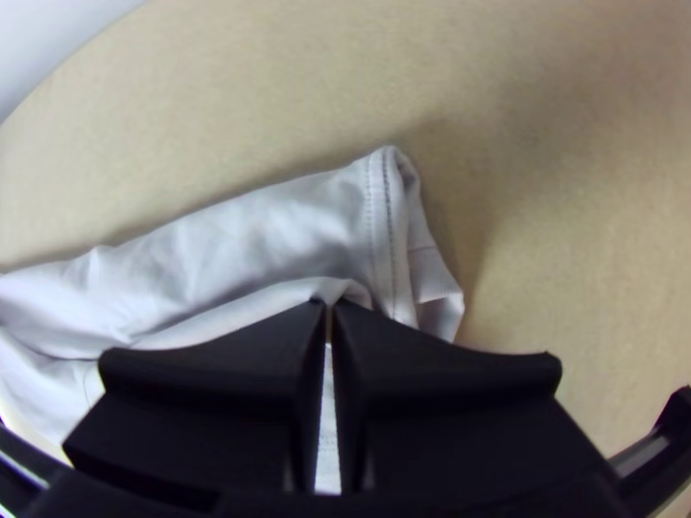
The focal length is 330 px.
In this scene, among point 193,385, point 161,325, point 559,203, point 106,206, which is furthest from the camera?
point 106,206

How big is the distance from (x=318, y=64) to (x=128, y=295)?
15.1 centimetres

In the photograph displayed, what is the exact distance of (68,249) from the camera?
17.7 cm

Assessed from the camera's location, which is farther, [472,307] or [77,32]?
[77,32]

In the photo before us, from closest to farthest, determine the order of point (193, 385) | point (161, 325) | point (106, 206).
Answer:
point (193, 385) → point (161, 325) → point (106, 206)

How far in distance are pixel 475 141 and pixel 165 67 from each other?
17.8cm

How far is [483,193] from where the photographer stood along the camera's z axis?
0.420 feet

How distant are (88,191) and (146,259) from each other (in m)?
0.090

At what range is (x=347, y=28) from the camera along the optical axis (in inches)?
5.16

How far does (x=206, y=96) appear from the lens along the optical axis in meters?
0.147

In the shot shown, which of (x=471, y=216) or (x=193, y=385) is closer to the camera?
(x=193, y=385)

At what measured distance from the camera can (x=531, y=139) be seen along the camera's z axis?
12.2cm

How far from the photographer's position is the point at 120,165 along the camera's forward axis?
161mm

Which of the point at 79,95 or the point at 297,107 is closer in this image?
the point at 297,107

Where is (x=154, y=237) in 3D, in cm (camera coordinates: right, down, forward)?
(-9.4, -0.8, 14.3)

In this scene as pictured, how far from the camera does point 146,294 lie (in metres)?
0.141

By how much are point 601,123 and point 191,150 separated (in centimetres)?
20.9

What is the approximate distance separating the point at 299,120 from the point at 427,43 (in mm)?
71

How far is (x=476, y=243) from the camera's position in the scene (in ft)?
0.428

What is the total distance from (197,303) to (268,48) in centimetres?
13.1

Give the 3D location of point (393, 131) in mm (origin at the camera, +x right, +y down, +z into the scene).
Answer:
(21, -54, 132)

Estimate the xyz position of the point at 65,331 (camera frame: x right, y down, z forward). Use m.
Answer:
(-0.191, 0.058, 0.164)

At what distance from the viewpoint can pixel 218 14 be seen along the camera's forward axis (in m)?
0.142
